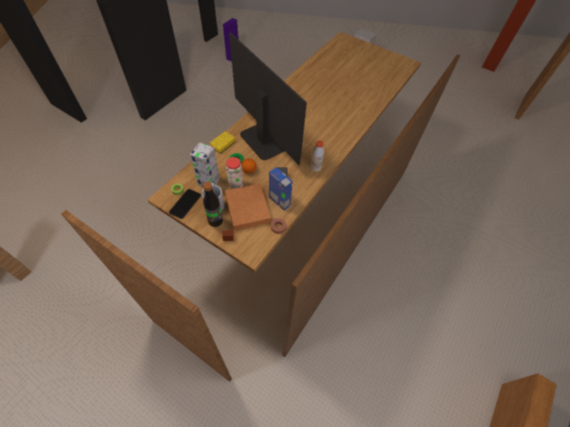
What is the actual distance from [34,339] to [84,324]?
26.5 centimetres

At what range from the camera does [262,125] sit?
1.58 metres

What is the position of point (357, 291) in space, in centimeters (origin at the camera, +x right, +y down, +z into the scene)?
(45.9, 49.3, 225.8)

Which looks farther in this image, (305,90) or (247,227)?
(305,90)

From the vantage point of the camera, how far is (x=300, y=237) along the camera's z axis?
2462 millimetres

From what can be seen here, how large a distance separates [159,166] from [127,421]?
172.4 cm

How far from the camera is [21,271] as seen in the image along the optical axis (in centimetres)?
217.8

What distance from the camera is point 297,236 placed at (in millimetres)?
2469

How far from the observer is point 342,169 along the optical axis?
2832 mm

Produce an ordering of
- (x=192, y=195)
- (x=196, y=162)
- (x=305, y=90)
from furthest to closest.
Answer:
1. (x=305, y=90)
2. (x=192, y=195)
3. (x=196, y=162)

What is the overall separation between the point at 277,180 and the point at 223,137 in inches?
17.96

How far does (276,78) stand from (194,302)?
143.8 centimetres

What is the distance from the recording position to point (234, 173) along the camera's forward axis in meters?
1.44

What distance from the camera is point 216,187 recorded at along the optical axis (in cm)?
143.0

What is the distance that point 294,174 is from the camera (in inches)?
62.77

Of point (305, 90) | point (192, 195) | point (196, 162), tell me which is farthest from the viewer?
point (305, 90)

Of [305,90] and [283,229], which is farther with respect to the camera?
[305,90]

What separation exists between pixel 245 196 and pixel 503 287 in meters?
1.87

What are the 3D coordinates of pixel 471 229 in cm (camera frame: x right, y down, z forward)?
(133.6, 11.8, 255.4)

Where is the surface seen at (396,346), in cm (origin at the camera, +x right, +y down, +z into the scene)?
(65.0, 77.5, 207.5)

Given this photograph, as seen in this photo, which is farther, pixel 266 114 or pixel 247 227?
pixel 266 114

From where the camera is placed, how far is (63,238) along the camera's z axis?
2.39 m

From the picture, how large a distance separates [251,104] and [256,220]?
576 mm
